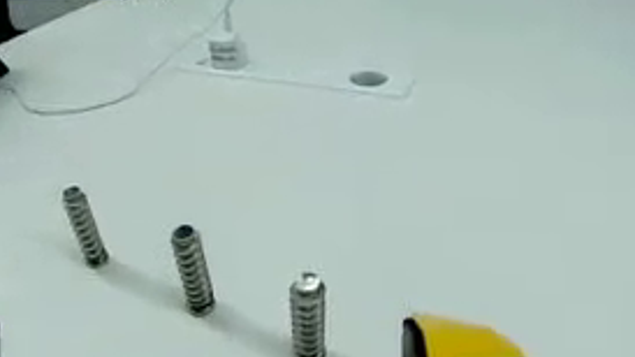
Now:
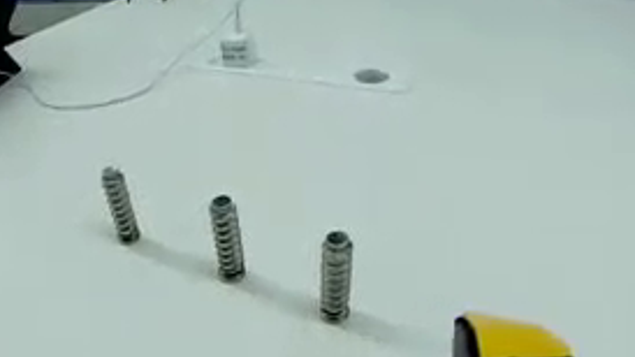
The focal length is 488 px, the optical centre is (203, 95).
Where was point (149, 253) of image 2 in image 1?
[116, 278]
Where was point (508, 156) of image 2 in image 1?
[511, 171]
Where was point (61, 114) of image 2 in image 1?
[44, 119]
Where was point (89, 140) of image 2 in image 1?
[69, 147]
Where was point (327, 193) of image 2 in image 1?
[312, 212]
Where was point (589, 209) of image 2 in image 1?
[597, 233]
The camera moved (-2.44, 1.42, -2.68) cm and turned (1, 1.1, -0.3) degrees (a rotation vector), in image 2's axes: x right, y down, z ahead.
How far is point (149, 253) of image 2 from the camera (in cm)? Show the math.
In image 1: (116, 278)
Lens distortion: too large to triangulate
Depth ~ 31.7 cm
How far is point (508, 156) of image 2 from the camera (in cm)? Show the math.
In image 1: (511, 171)
Lens distortion: too large to triangulate
Depth ~ 34.6 cm
